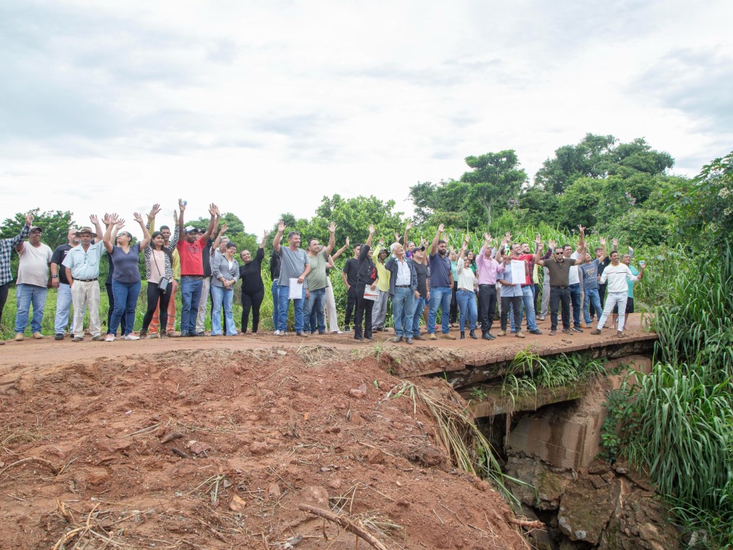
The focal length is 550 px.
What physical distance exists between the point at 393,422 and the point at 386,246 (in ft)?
32.4

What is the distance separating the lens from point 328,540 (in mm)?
3335

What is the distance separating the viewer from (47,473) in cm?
368

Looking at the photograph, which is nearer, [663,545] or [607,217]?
[663,545]

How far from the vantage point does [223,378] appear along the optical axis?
18.2 feet

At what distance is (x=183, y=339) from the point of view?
7.72m

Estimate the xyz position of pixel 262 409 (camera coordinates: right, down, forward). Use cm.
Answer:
(-97, 125, 507)

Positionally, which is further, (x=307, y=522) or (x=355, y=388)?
(x=355, y=388)

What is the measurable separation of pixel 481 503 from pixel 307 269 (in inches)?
208

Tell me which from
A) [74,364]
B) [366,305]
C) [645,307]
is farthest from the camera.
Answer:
[645,307]

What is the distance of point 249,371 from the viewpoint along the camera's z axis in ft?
19.0

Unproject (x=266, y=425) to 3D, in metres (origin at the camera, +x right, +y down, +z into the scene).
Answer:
(-0.88, 1.33, 4.84)

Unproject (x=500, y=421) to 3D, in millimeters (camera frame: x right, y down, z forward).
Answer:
(2239, 2461, 9177)

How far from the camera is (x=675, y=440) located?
8.03 metres

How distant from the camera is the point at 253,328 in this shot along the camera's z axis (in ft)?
30.2

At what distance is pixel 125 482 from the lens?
3653mm

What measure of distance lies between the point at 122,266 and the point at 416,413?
4.37 m

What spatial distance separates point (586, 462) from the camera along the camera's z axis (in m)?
8.91

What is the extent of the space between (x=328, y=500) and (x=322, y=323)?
5927 mm

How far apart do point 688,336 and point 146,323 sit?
8923 mm

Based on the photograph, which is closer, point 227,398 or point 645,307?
point 227,398

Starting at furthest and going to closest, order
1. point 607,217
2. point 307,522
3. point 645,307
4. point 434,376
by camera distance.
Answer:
1. point 607,217
2. point 645,307
3. point 434,376
4. point 307,522

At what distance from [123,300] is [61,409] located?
9.84ft
